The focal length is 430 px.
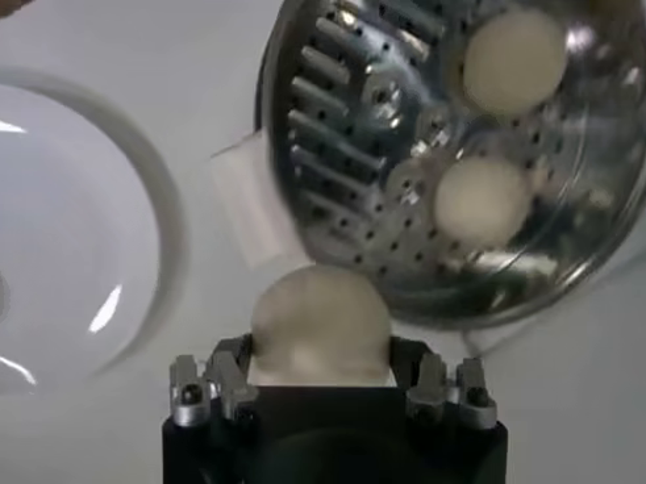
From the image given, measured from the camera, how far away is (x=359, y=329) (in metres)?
0.22

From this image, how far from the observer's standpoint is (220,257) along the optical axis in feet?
1.61

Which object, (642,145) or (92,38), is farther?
(92,38)

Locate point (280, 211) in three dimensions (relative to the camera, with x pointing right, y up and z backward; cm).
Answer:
(-2.9, 2.1, -29.0)

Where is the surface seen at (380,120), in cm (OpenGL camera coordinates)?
(4.5, 9.6, -34.5)

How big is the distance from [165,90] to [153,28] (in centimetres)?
6.1

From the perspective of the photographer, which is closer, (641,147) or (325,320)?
(325,320)

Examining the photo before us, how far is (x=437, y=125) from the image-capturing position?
35.5 centimetres

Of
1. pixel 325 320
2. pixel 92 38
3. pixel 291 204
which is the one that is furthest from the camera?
pixel 92 38

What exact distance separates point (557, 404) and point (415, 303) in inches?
12.93

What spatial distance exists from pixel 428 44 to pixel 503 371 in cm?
41.6

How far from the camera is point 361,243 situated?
0.36m

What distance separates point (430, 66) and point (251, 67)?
206 millimetres

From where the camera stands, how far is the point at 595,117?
36.5cm

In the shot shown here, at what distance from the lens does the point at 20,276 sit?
44.8cm

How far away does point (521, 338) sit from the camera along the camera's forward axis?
58.6cm

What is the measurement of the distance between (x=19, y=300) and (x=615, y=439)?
73.0 centimetres

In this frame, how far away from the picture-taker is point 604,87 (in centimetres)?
35.3

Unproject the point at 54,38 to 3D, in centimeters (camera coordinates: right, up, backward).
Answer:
(-27.0, 20.4, -41.5)

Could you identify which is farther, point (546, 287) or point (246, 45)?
point (246, 45)

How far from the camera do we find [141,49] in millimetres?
434

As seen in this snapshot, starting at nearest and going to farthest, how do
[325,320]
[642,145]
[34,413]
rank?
[325,320] < [642,145] < [34,413]

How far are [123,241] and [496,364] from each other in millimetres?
482
